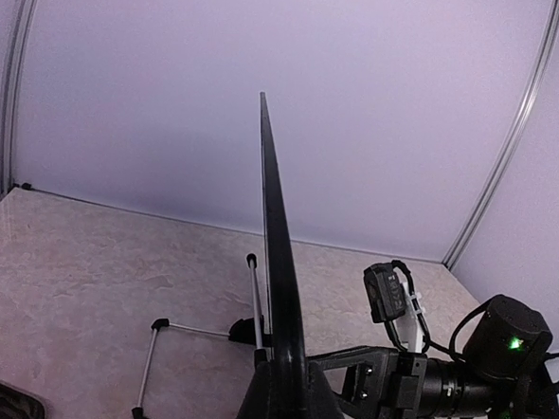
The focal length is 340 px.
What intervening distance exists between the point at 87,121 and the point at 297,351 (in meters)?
0.630

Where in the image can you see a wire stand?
(147, 370)

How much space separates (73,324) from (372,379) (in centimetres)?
34.2

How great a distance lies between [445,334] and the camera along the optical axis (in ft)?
1.922

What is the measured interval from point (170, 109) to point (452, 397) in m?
0.603

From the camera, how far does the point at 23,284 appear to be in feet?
1.150

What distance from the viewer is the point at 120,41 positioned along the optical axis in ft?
1.630

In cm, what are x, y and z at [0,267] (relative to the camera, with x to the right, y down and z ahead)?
(-39.4, 8.2, 35.3)

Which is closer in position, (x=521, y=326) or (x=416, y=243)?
(x=521, y=326)

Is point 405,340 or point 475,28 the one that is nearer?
point 405,340

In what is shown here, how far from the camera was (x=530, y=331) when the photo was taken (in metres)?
0.206

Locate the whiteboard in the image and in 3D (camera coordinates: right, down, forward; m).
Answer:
[274,265], at (-0.001, 0.015, 0.087)

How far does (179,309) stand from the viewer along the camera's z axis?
1.440 ft

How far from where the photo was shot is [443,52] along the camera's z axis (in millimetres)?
647

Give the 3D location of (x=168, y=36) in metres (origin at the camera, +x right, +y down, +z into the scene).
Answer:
(-0.198, -0.305, 0.516)

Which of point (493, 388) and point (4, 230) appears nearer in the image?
point (493, 388)

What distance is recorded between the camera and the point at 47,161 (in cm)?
55.5

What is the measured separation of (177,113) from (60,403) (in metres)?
0.504

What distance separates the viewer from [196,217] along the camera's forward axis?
0.691 m
